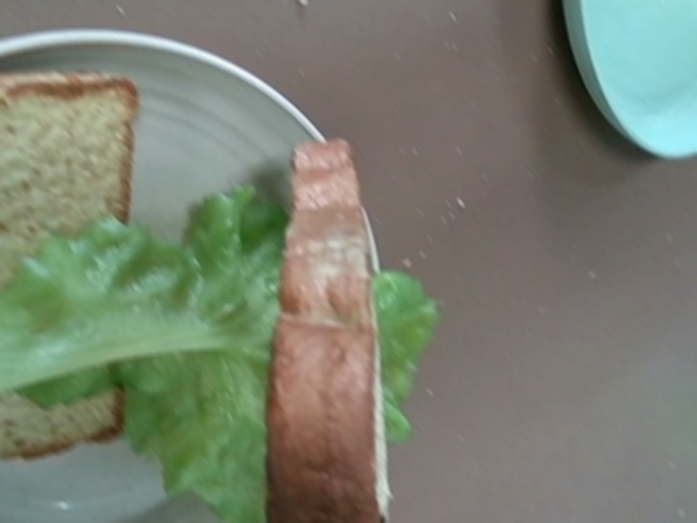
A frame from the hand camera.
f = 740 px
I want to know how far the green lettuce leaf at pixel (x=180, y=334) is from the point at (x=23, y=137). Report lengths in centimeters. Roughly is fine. 7 centimetres or so.
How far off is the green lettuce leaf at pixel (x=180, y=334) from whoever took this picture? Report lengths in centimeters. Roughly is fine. Depth: 21 centimetres.
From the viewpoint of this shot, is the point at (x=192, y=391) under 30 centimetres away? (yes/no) yes
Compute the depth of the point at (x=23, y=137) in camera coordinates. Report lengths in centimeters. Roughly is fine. Around 19 centimetres.
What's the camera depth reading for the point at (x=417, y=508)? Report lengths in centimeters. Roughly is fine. 36 centimetres.
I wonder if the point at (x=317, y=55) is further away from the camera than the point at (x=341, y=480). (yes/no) yes
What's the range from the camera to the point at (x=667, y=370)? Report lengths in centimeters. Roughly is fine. 48 centimetres from the camera.
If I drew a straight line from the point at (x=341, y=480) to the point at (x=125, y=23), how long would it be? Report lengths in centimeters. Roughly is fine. Estimated: 18 centimetres.
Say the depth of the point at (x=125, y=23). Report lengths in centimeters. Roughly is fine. 24 centimetres.
